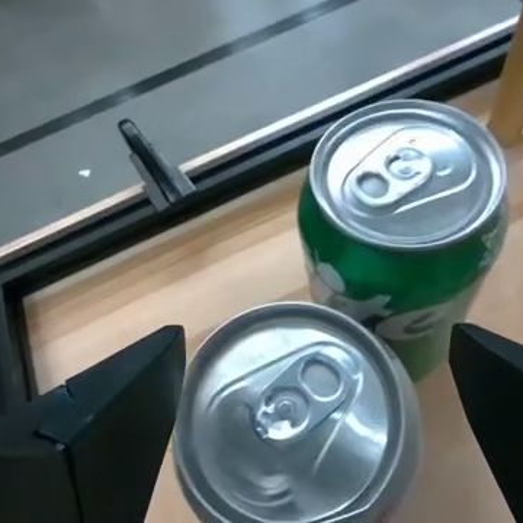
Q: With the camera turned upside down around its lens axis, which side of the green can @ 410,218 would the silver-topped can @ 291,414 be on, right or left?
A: right
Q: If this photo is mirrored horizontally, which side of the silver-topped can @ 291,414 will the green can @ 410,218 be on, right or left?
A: left
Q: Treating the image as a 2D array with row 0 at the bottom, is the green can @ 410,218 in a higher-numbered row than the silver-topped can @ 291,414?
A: yes
